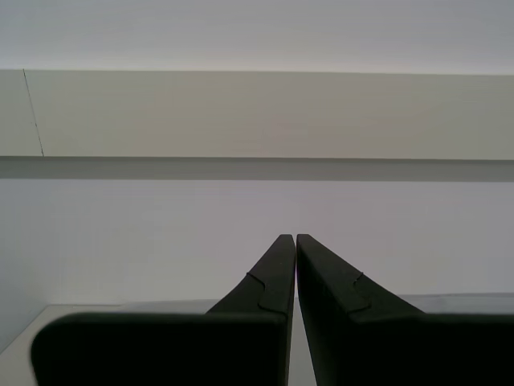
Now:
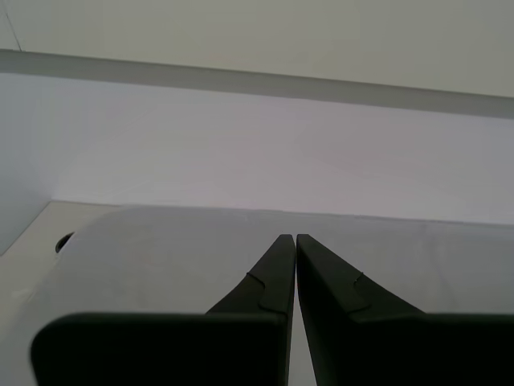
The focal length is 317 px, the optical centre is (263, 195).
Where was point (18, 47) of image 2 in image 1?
[41, 153]
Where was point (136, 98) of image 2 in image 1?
[142, 192]
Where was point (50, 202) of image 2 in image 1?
[48, 306]
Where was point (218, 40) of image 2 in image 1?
[216, 132]
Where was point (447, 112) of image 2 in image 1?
[433, 180]
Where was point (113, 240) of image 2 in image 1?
hidden
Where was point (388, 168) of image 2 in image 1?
[389, 241]
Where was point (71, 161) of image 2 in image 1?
[75, 259]
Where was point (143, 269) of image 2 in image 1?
hidden
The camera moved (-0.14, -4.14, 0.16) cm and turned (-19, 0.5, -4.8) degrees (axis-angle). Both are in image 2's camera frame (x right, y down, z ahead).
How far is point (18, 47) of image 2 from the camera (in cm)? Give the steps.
Match in image 1: (41, 153)
Lens distortion: small
With the camera's turn undone = (41, 153) rotated by (19, -0.5, 4.8) degrees = (19, 14)
Parallax in y = 14 - 47 = -33 px
Pixels from centre = 14 - 195 = -181 px
Depth = (focal length × move down - pixels from centre × move ahead) / parallax = (317 × (-4.14) - (-181) × 0.16) / (-33) = (-1312.38 - (-28.96)) / (-33) = -1283.42 / (-33) = 38.9 cm
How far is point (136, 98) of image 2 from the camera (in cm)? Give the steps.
Match in image 1: (142, 192)
Lens distortion: small
With the camera's turn undone = (142, 192) rotated by (19, -0.5, 4.8) degrees = (136, 71)
Parallax in y = 71 - 98 = -27 px
Pixels from centre = 71 - 195 = -124 px
Depth = (focal length × move down - pixels from centre × move ahead) / parallax = (317 × (-4.14) - (-124) × 0.16) / (-27) = (-1312.38 - (-19.84)) / (-27) = -1292.54 / (-27) = 47.9 cm
